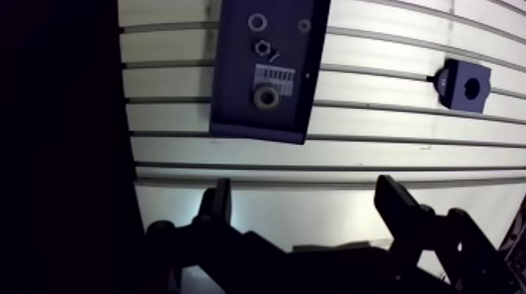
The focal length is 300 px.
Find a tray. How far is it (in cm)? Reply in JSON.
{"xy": [235, 87], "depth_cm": 38.2}
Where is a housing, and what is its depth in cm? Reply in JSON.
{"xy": [468, 84], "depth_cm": 37.2}
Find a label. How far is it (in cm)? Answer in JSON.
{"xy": [276, 77], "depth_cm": 37.5}
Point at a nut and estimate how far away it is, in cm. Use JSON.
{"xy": [263, 46], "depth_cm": 35.5}
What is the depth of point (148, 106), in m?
0.399
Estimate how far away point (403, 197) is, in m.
0.135
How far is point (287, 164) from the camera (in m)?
0.436
